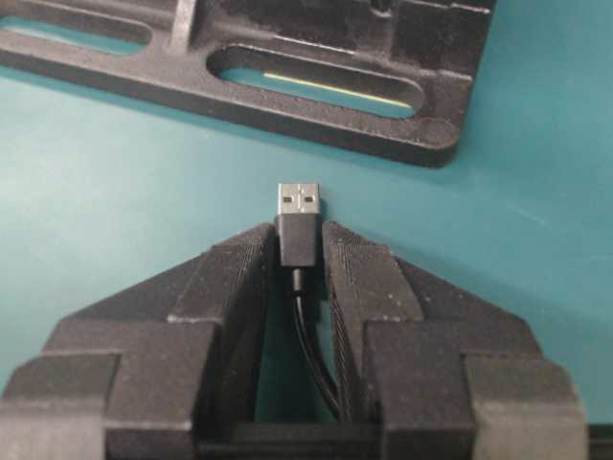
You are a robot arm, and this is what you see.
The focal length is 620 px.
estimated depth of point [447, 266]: 0.16 metres
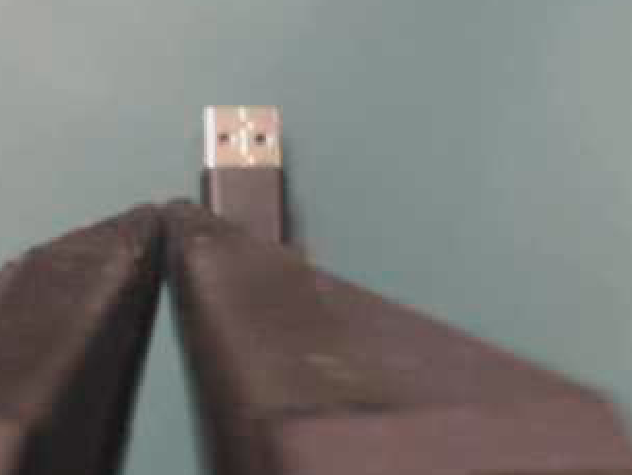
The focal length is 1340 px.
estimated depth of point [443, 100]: 0.24 metres
